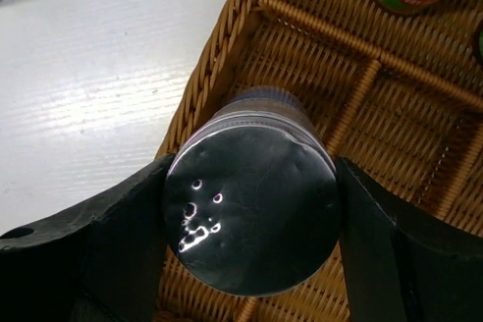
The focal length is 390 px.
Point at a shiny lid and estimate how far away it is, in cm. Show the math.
Pixel: (251, 204)
Edge pixels: (166, 222), (338, 193)
Size in the image = √((338 - 166)² + (222 - 193)²) = 174 px
Actual size ≈ 5.3 cm
Distance = focal length × actual size / size in the image = 390 × 5.3 / 174 = 11.9 cm
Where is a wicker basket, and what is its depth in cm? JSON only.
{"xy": [473, 145], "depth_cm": 25.2}
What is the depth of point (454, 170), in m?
0.262
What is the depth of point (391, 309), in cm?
7.7
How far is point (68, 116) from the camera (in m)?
0.326
